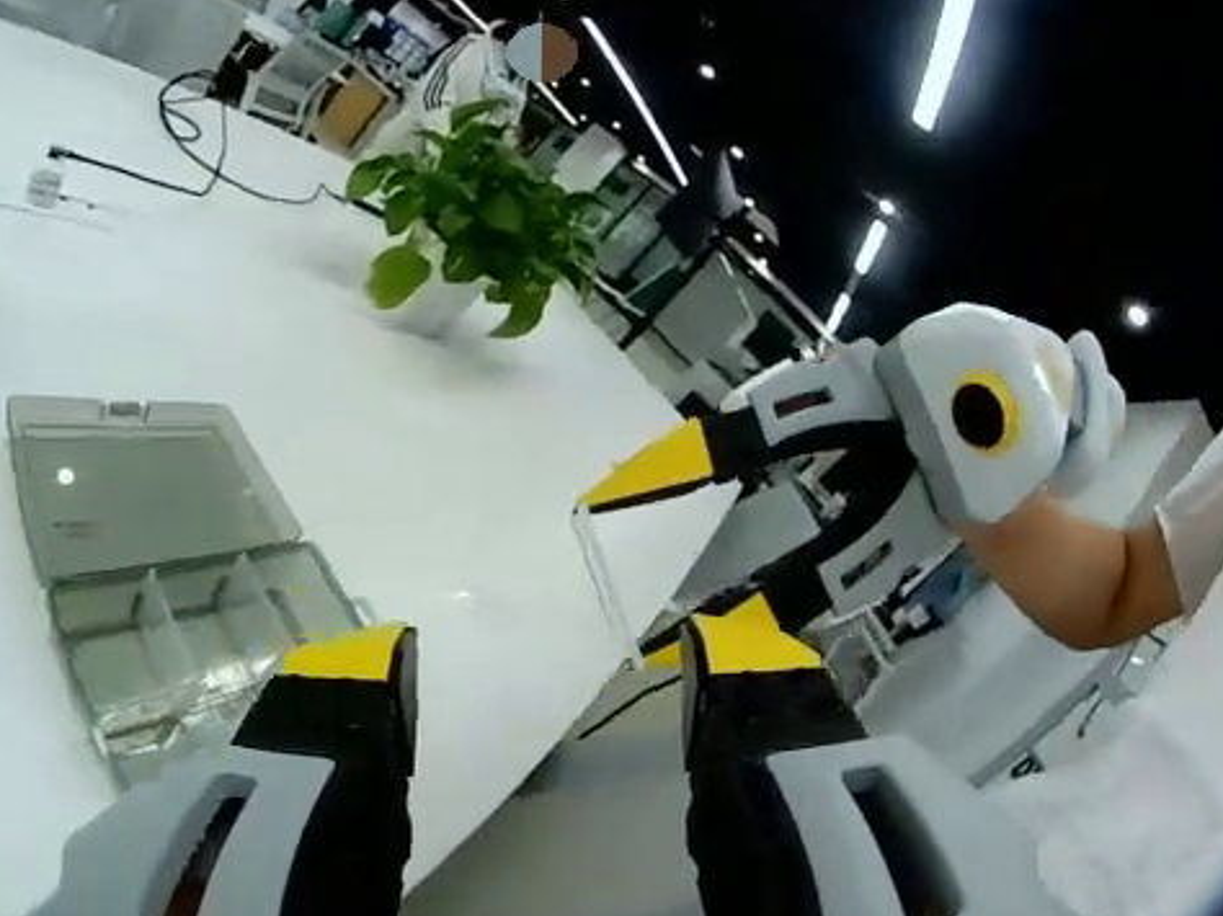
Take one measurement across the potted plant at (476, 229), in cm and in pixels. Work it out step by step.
Actual span ~ 27.4 cm
Edge pixels: (366, 291), (555, 185)
Span in the image = sqrt((555 - 366)**2 + (291 - 185)**2) = 217 px
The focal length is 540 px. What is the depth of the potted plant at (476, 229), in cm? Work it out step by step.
Distance = focal length * actual span / span in the image = 540 * 27.4 / 217 = 68.2 cm
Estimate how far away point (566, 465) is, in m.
0.77
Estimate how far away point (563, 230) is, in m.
0.68
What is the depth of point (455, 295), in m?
0.72
